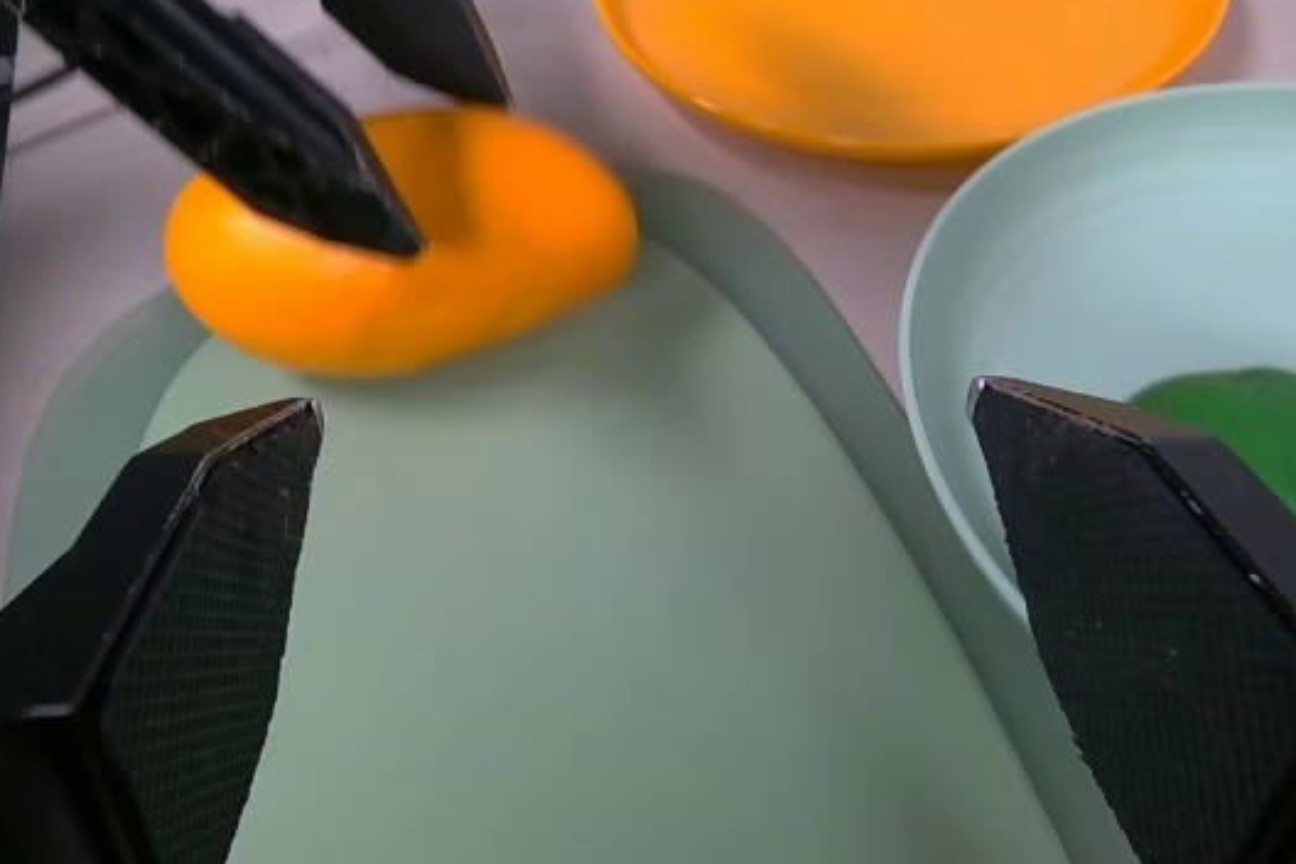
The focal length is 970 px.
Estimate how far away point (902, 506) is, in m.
0.212
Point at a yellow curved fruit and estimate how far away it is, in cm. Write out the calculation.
Position in the image: (526, 222)
Edges: (195, 312), (609, 173)
Size in the image = √((609 − 195)² + (312 − 173)²) = 437 px
Physical size ≈ 10.1 cm
Depth = focal length × physical size ÷ size in the image = 970 × 10.1 ÷ 437 = 22.4 cm
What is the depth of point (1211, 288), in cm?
23.5
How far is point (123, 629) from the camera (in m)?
0.061
